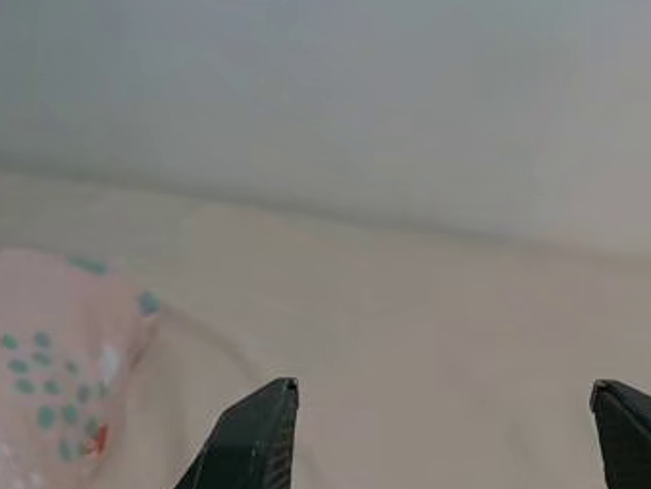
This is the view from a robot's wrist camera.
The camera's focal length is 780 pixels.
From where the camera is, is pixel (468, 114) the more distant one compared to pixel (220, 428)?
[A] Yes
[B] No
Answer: A
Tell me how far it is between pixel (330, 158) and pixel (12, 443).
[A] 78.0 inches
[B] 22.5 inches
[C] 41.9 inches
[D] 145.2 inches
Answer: B
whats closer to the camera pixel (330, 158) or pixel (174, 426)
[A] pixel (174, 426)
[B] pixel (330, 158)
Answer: A
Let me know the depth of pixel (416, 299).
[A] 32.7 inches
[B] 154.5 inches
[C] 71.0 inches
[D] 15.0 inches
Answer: A
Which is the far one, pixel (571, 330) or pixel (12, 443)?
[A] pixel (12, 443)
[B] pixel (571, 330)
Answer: B
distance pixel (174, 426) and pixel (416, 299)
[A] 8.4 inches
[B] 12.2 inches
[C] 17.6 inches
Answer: B
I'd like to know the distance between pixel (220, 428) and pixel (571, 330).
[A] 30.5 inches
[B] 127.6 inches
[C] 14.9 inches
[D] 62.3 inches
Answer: A
